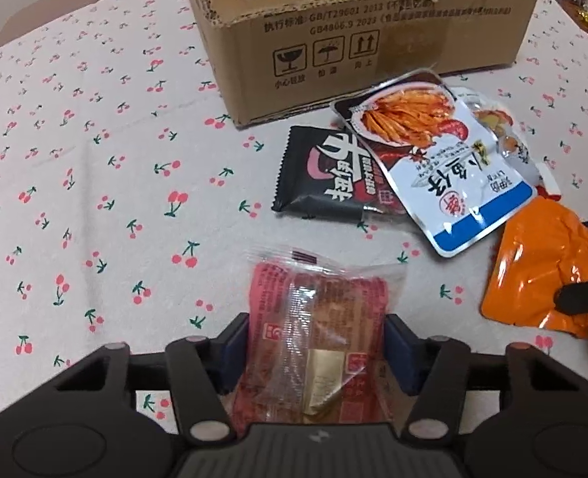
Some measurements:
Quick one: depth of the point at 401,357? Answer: I'd estimate 0.112 metres.
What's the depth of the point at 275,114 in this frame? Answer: That's 0.225 metres.
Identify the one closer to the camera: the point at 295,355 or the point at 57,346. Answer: Looks like the point at 295,355.
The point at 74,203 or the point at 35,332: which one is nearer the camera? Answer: Closer: the point at 35,332
